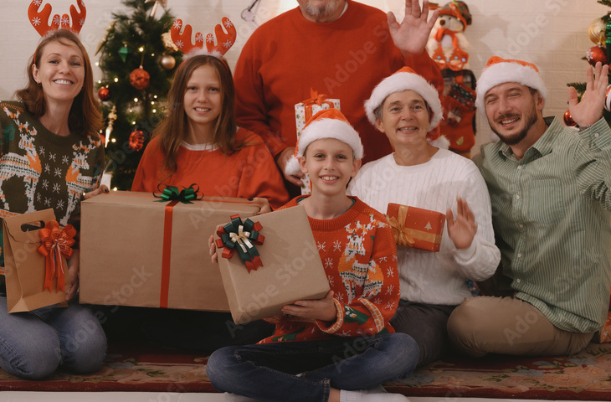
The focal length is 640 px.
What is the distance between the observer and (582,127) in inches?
97.7

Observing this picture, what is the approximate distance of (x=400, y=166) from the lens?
2744 millimetres

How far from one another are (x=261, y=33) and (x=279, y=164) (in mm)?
759

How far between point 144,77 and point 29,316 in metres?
1.57

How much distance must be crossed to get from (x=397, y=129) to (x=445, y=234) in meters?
0.48

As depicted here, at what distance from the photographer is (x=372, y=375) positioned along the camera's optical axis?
2227mm

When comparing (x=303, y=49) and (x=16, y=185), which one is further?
(x=303, y=49)

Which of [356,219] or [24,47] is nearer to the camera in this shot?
[356,219]

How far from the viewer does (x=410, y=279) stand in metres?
2.71

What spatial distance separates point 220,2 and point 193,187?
193cm

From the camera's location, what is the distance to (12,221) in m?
2.37

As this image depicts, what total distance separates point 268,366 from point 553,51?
2980 mm

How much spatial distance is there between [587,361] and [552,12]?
7.80ft

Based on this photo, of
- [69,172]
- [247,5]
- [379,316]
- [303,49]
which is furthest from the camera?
[247,5]

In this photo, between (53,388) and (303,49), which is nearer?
(53,388)

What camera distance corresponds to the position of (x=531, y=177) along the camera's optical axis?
268cm

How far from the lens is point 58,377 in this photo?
251 cm

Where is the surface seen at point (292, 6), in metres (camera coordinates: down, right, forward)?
(-1.28, -0.09, 4.16)

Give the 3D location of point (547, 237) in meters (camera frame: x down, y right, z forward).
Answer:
(0.15, 1.00, 2.64)

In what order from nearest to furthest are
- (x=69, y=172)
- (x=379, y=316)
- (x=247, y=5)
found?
1. (x=379, y=316)
2. (x=69, y=172)
3. (x=247, y=5)

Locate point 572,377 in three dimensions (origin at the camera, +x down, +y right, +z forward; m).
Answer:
(0.69, 1.04, 2.51)

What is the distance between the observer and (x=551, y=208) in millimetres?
2630

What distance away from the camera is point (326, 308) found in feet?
6.90
